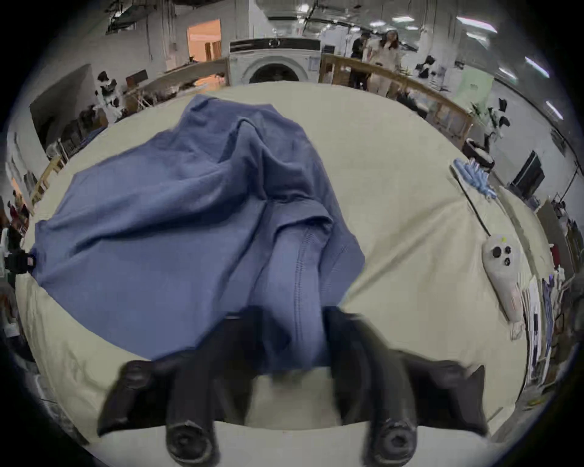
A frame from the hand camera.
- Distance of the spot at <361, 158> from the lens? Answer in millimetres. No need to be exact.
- ~206 millimetres.
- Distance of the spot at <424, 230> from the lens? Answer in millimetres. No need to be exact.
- ~144 millimetres.
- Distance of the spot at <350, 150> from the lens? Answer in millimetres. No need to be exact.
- ~215 millimetres.
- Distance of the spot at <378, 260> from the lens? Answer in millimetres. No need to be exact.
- ~124 millimetres.
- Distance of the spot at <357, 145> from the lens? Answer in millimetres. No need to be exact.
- ~227 millimetres.
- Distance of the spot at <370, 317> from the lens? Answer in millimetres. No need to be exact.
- ~100 millimetres.
